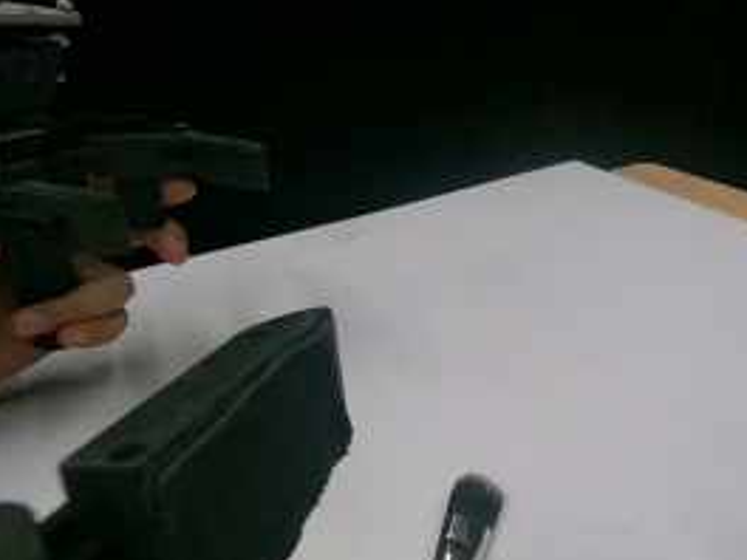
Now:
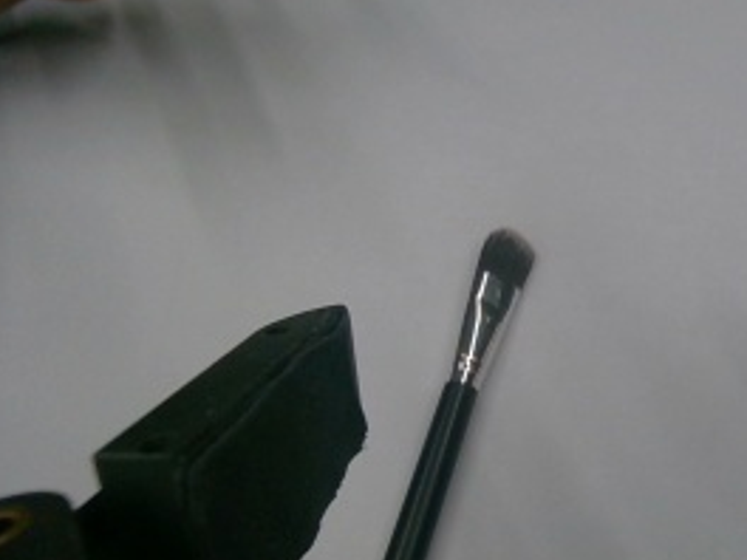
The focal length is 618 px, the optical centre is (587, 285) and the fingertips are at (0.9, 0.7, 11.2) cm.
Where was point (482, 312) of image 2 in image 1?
[452, 551]
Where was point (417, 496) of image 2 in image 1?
out of view
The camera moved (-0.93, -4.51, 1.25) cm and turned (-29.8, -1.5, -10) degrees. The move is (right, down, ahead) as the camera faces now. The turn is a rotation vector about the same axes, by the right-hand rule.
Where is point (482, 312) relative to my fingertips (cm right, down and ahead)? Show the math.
Match in image 1: (452, 551)
Lens distortion: small
With the camera's turn undone = (452, 551) rotated by (29.8, 1.5, 10) degrees = (464, 192)
Parallax in y = 192 - 312 = -120 px
Pixels from centre = 192 - 285 = -93 px
Depth = (focal length * move down - pixels from centre * move ahead) / parallax = (618 * (-4.51) - (-93) * 1.25) / (-120) = (-2787.18 - (-116.25)) / (-120) = -2670.93 / (-120) = 22.3 cm
Right of the camera = (x - centre x) * depth / focal length = (482 - 587) * 22.3 / 618 = -3.8 cm
Down from the camera = (y - centre y) * depth / focal length = (312 - 285) * 22.3 / 618 = 1.0 cm
Offset = (right, down, depth) - fingertips = (-3.8, 1.0, 22.3) - (0.9, 0.7, 11.2) = (-4.7, 0.3, 11.1) cm
Is that point where the fingertips would close? no
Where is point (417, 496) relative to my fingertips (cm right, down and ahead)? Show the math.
Match in image 1: out of view, so can't triangulate
Estimated depth: about 18.9 cm
Right of the camera = (x - centre x) * depth / focal length = (417 - 587) * 18.9 / 618 = -5.2 cm
Down from the camera = (y - centre y) * depth / focal length = (496 - 285) * 18.9 / 618 = 6.5 cm
Offset = (right, down, depth) - fingertips = (-5.2, 6.5, 18.9) - (0.9, 0.7, 11.2) = (-6.1, 5.8, 7.7) cm
Is that point where the fingertips would close? no
